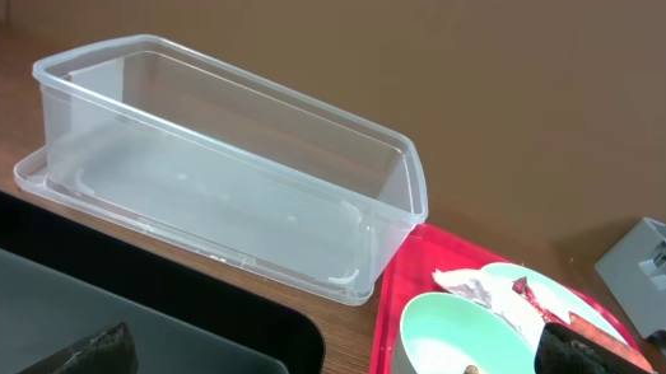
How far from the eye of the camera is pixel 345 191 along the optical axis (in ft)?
1.007

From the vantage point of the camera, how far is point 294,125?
0.475 m

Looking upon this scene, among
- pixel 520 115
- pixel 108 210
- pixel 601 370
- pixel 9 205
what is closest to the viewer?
pixel 601 370

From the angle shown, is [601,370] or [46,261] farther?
[46,261]

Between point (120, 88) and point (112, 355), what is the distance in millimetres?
401

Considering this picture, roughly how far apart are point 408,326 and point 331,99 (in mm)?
373

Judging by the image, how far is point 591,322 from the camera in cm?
42.5

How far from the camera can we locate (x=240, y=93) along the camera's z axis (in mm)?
465

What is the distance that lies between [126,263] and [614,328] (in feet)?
1.655

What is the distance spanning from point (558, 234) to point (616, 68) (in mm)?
256

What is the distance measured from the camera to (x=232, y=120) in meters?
0.481

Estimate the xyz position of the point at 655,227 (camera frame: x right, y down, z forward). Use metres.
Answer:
(0.464, 0.058, 0.580)

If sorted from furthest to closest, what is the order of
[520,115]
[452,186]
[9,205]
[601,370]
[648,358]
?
[452,186]
[520,115]
[648,358]
[9,205]
[601,370]

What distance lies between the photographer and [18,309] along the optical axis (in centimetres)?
24.9

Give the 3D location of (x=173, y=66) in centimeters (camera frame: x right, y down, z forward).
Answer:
(-17.4, -13.2, 45.8)

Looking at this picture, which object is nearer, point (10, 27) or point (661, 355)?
point (661, 355)

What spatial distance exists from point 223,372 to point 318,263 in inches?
4.76

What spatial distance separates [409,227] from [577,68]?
378 millimetres

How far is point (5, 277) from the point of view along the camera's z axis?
0.265m

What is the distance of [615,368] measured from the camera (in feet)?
0.227

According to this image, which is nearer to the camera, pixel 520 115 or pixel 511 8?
pixel 511 8

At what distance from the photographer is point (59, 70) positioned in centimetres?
33.2

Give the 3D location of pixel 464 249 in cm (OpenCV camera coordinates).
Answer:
(16.1, 7.7, 50.2)
